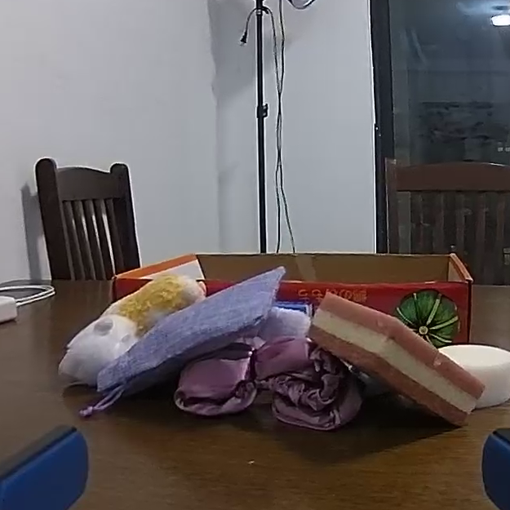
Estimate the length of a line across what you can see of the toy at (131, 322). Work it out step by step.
True size ~ 13.3 cm
Endpoints: (62, 378), (188, 276)
Size in pixels = sqrt((188 - 62)**2 + (378 - 276)**2) = 162 px
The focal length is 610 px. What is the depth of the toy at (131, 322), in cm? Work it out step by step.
Depth = focal length * true size / size in pixels = 610 * 13.3 / 162 = 50.1 cm
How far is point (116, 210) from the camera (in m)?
1.443
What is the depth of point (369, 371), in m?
0.338
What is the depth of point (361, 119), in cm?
215.5
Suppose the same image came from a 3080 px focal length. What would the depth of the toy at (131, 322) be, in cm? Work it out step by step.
Depth = focal length * true size / size in pixels = 3080 * 13.3 / 162 = 252.9 cm
